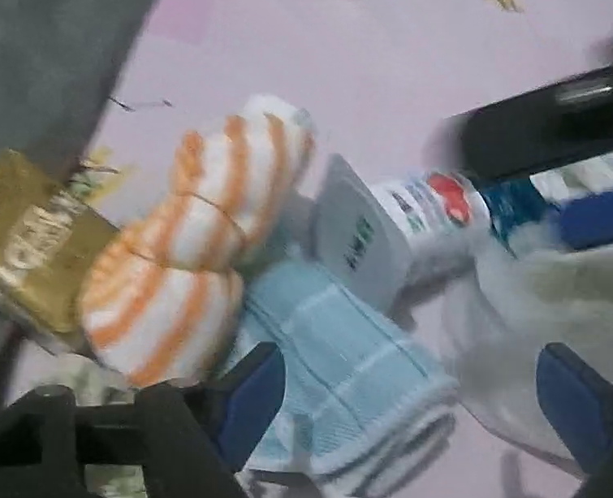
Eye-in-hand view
**For this image, determine the depth of pixel <544, 285>.**
around 23.0cm

**Between pixel <472, 365> and pixel <148, 113>, which is nearer the lens?**
pixel <472, 365>

**I'd like the distance from the camera to pixel <338, 242>.**
around 26.4cm

**Pixel <367, 132> is how far from the camera?**
around 34.4cm

**Compute the norm of the vector from pixel <338, 242> to pixel <544, 285>.**
around 8.9cm

**Quick one: depth of pixel <499, 93>?**
around 39.3cm

